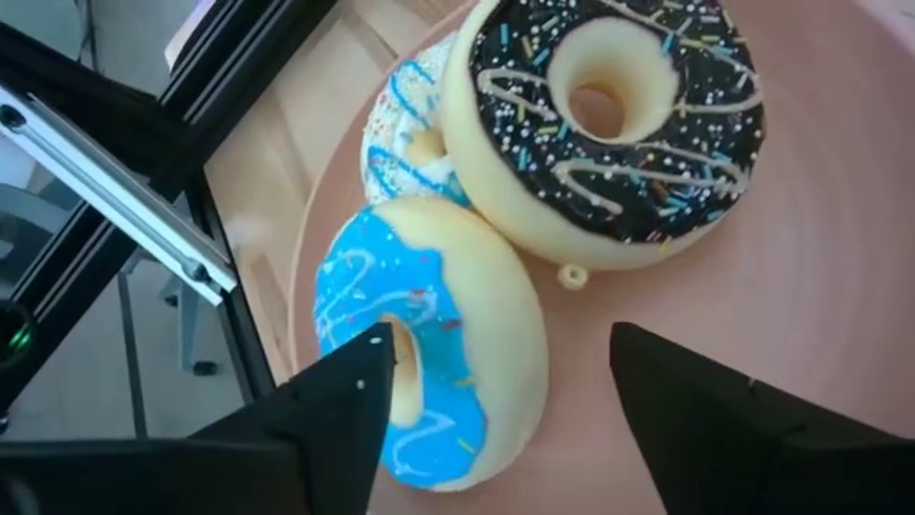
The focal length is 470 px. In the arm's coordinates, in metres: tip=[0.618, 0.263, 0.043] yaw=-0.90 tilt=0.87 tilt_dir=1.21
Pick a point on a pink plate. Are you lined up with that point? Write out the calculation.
Pink plate: pixel (801, 359)
Going straight down, the gripper lands at: (508, 341)
Offset right in the picture: about 0.060 m
Offset up in the picture: about -0.004 m
Picture right, in the arm's axes = (cos(yaw), sin(yaw)) = (cos(-0.90), sin(-0.90)) = (0.622, -0.783)
Picture up, in the arm's axes = (-sin(yaw), cos(yaw)) = (0.783, 0.622)
Move = offset right * picture right + offset up * picture up = 0.060 * (0.622, -0.783) + (-0.004) * (0.783, 0.622) = (0.034, -0.049) m
New position = tip + move = (0.618, 0.263) + (0.034, -0.049) = (0.652, 0.214) m
Length of the move = sqrt(0.034^2 + (-0.049)^2) = 0.060 m
Lined up (within 0.02 m)? 0.060 >= 0.02, so no
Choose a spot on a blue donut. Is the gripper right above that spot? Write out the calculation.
Blue donut: pixel (431, 344)
Going straight down, the gripper lands at: (508, 341)
Offset right in the picture: about -0.018 m
Offset up in the picture: about 0.000 m
Picture right, in the arm's axes = (cos(yaw), sin(yaw)) = (cos(-0.90), sin(-0.90)) = (0.622, -0.783)
Picture up, in the arm's axes = (-sin(yaw), cos(yaw)) = (0.783, 0.622)
Move = offset right * picture right + offset up * picture up = -0.018 * (0.622, -0.783) + 0.000 * (0.783, 0.622) = (-0.011, 0.014) m
New position = tip + move = (0.618, 0.263) + (-0.011, 0.014) = (0.607, 0.277) m
Length of the move = sqrt((-0.011)^2 + 0.014^2) = 0.018 m
Lined up (within 0.02 m)? 0.018 < 0.02, so yes
